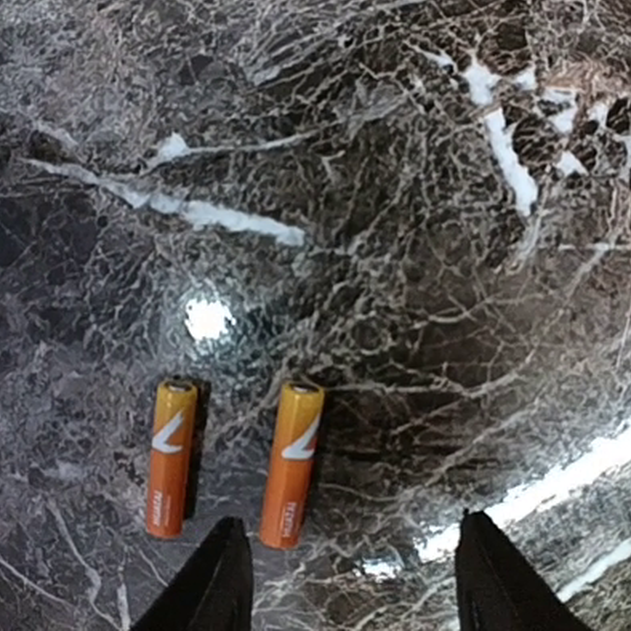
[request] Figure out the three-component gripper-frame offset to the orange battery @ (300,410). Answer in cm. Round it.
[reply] 1 cm to the left; 0 cm up; 3 cm forward
